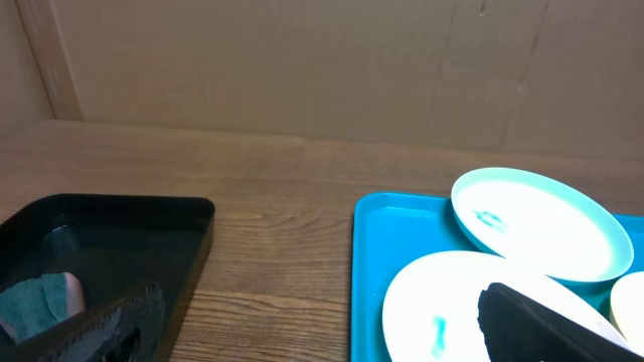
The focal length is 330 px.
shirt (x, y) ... not in the image
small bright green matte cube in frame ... no
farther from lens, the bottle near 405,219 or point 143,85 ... no bottle in this image
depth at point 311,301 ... 29.5 cm
